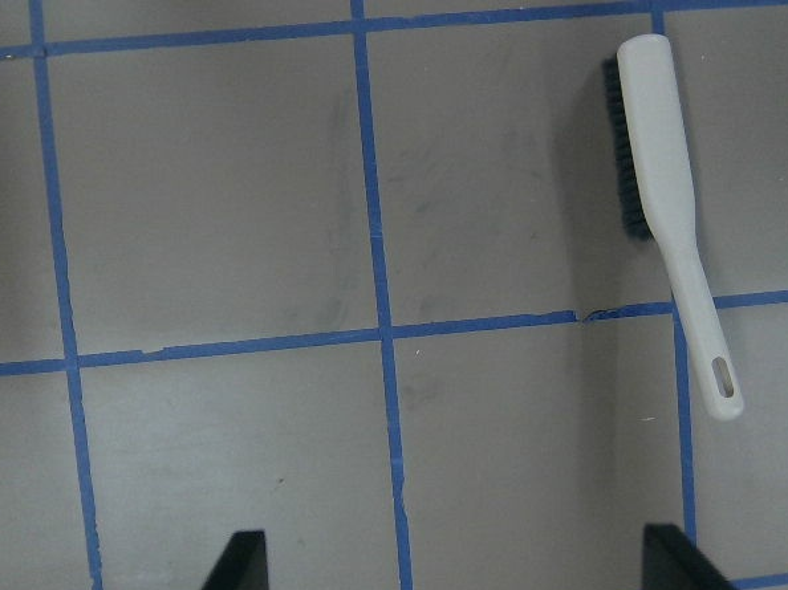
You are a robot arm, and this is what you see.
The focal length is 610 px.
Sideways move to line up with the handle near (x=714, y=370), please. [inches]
right: 7.9 inches
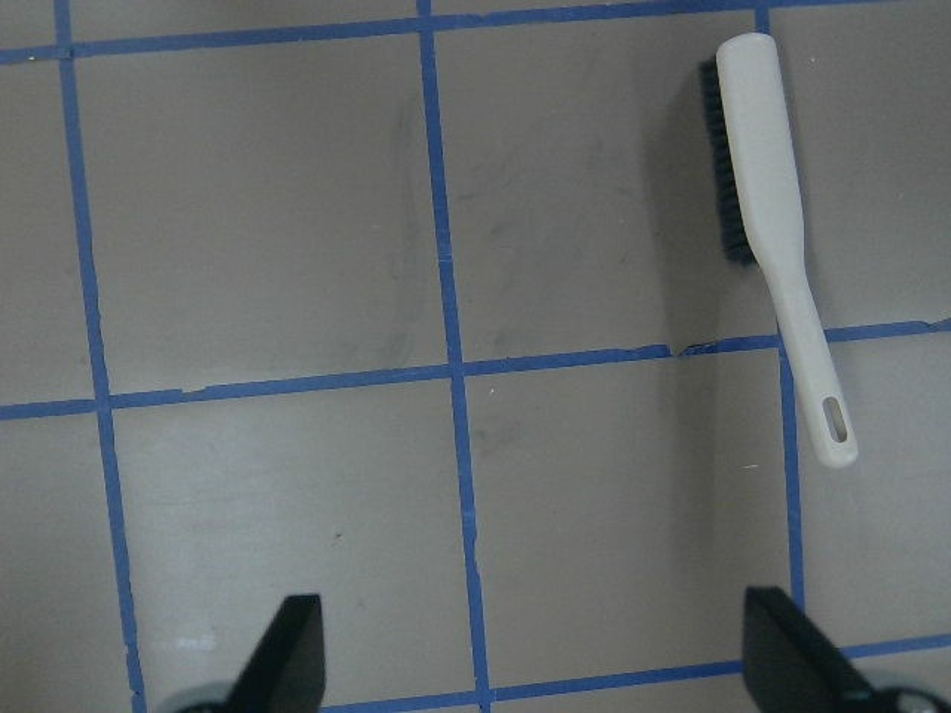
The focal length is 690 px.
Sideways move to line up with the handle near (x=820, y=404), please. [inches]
right: 7.7 inches
